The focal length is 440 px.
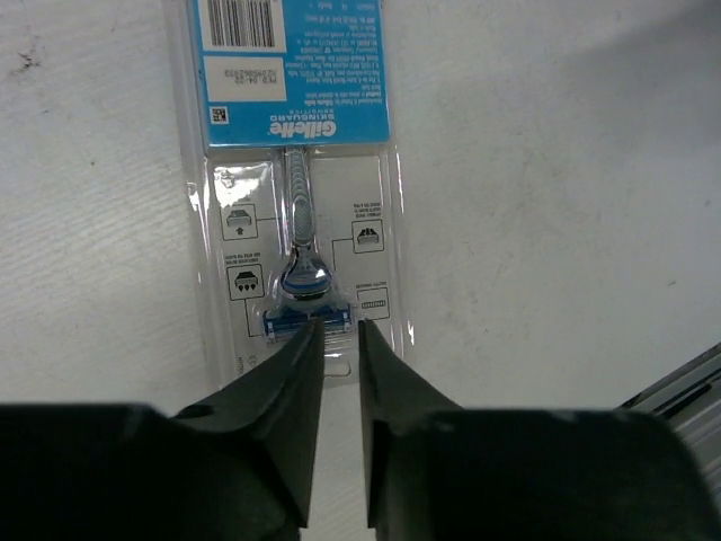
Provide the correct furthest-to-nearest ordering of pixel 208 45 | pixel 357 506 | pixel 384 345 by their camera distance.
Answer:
pixel 357 506 → pixel 208 45 → pixel 384 345

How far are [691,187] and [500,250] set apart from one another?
14.3cm

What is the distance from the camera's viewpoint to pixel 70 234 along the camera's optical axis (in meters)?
0.189

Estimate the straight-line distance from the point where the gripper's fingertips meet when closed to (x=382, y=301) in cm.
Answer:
8.2

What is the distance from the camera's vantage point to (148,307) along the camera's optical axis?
200 mm

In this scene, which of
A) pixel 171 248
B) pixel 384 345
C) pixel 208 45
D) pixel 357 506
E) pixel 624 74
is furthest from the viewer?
pixel 624 74

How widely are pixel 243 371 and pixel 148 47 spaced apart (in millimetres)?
152

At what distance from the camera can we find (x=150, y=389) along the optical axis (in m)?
0.203

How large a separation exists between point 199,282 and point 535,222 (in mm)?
183

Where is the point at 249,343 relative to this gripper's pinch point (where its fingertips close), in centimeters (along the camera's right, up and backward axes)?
(-4.7, -1.5, -6.4)

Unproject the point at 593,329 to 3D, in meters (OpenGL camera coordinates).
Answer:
(0.143, -0.033, -0.267)

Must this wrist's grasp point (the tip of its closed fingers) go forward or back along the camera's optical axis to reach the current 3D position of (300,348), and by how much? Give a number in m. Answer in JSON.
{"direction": "back", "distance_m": 0.037}

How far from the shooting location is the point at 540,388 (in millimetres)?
260

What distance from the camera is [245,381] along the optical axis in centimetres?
9.3

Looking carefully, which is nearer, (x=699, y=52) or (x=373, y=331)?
(x=373, y=331)

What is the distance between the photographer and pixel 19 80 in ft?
0.589

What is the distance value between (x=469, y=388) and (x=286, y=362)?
17.0 cm

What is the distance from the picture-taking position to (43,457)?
3.2 cm

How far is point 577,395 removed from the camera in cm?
26.8

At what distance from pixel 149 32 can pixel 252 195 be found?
8.2 centimetres

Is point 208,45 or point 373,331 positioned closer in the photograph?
point 373,331

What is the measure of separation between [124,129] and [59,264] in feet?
0.213

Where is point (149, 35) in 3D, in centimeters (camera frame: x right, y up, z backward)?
(-9.1, 10.5, -19.1)

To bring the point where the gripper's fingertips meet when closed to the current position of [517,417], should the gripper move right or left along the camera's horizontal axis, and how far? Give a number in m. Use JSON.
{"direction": "right", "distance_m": 0.017}

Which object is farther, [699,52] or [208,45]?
[699,52]

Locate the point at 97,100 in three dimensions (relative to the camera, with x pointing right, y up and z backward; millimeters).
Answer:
(-112, 75, -188)

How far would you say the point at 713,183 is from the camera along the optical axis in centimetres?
28.3
